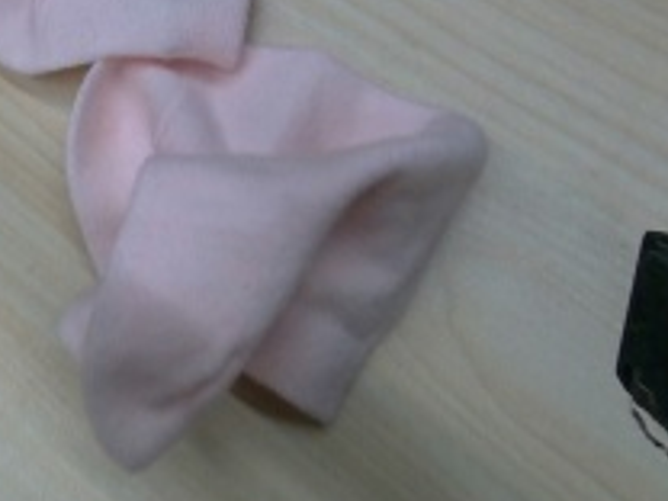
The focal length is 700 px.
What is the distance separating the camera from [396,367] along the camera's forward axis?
0.16 metres

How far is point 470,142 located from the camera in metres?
0.17

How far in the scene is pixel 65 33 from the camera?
6.32 inches

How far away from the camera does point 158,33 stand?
0.16m

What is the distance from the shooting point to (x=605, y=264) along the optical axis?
0.546 ft

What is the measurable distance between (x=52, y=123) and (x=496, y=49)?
0.11 metres

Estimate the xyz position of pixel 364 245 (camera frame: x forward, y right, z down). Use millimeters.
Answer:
(161, 6, -1)

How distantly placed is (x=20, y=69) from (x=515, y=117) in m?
0.12

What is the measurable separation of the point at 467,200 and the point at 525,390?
43 mm

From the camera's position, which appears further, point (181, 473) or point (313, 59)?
point (313, 59)

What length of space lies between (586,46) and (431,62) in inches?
1.47

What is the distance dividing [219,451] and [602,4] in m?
0.14

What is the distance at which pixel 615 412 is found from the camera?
0.16 meters

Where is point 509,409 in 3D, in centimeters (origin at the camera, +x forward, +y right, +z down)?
(15.7, 3.6, 3.3)

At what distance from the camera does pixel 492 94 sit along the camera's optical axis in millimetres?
174

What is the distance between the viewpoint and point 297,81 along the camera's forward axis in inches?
6.72

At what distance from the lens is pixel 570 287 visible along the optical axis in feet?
0.54

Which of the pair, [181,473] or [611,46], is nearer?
[181,473]

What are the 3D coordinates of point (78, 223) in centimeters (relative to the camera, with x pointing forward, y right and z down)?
(15.9, -6.1, -0.6)

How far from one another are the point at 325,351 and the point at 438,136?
0.182 feet
